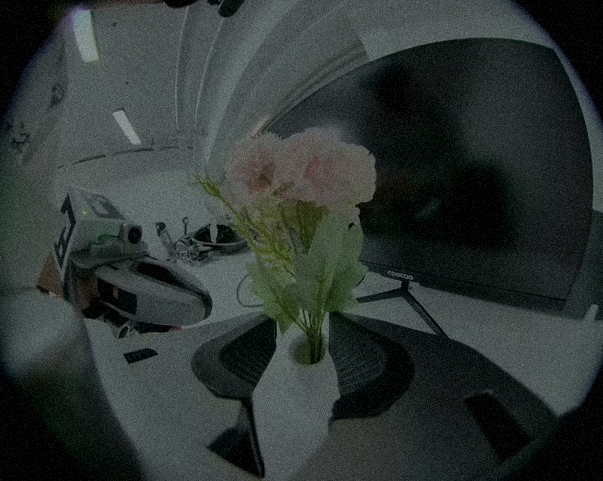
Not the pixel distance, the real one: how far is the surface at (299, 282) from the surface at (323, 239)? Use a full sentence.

The real-world distance between the surface at (299, 282) and the surface at (323, 239) is approximately 1.2 inches.

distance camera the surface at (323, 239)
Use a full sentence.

The picture puts the surface at (323, 239) at a depth of 3.4 inches.

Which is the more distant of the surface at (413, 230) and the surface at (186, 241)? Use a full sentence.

For the surface at (413, 230) versus the surface at (186, 241), the deeper object is the surface at (186, 241).

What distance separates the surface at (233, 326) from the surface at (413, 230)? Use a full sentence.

A straight line from the surface at (233, 326) to the surface at (413, 230) would be 9.4 inches long.

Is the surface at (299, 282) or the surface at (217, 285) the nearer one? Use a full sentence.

Of the surface at (299, 282) and the surface at (217, 285), the shallower in depth is the surface at (299, 282).

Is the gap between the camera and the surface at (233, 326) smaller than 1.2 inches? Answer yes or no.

No.

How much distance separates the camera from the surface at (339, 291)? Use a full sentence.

The camera depth at the surface at (339, 291) is 3.6 inches.

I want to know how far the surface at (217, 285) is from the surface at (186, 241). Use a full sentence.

The distance from the surface at (217, 285) to the surface at (186, 241) is 22.5 inches.

